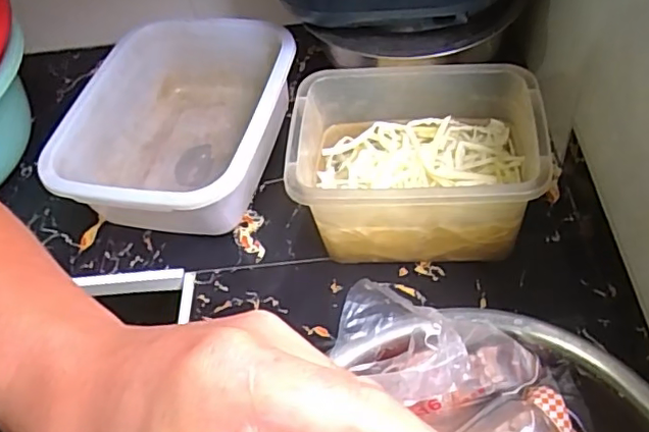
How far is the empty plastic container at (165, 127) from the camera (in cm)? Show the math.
Opposite edges: (52, 133), (279, 133)
Real size ≈ 29.3 cm
Apparent size = 279 − 52 = 227 px
Focal length ≈ 590 px
Depth = focal length × real size ÷ apparent size = 590 × 29.3 ÷ 227 = 76.2 cm
